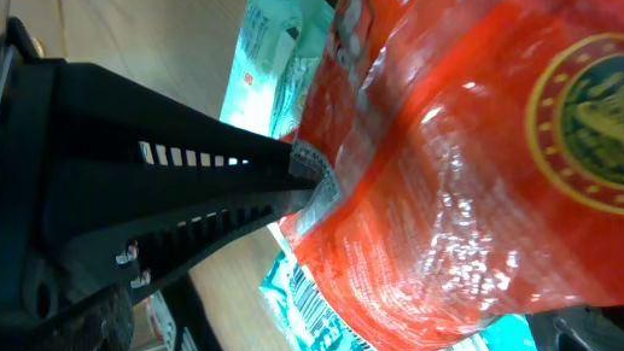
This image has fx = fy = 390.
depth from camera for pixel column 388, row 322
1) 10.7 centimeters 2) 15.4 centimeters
1)
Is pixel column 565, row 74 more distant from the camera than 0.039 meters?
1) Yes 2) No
1)
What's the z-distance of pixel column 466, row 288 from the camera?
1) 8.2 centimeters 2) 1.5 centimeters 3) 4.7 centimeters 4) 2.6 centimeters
1)
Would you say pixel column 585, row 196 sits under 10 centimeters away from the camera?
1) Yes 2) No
1)
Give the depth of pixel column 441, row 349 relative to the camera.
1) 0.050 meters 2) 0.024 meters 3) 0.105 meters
3)
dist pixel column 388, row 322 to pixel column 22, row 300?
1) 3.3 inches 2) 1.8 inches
1)
